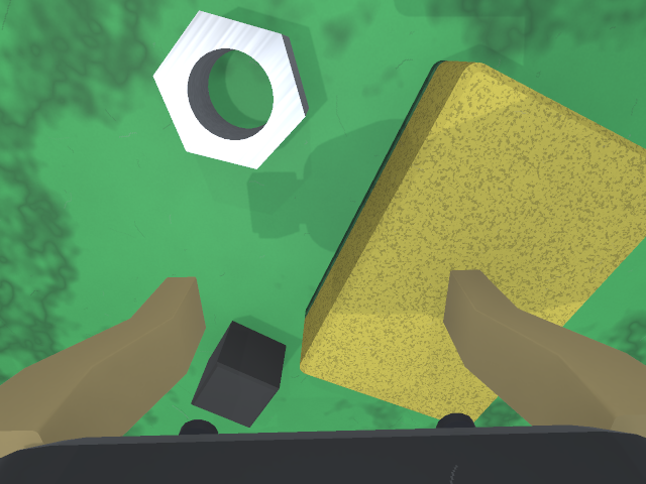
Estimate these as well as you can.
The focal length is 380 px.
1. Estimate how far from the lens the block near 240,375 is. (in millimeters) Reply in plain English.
The distance from the camera to the block near 240,375 is 149 millimeters.
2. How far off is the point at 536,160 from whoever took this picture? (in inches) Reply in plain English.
Along the camera's viewing axis, the point at 536,160 is 4 inches out.
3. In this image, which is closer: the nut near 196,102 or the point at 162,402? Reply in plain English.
Looking at the nut near 196,102 and the point at 162,402, what sits nearer the lens is the nut near 196,102.
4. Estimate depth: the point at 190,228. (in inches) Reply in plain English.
Measured from the camera, the point at 190,228 is 6 inches away.
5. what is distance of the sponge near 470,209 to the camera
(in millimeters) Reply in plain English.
The sponge near 470,209 lies at roughly 106 millimeters from the camera.
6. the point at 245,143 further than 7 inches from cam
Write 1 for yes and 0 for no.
0
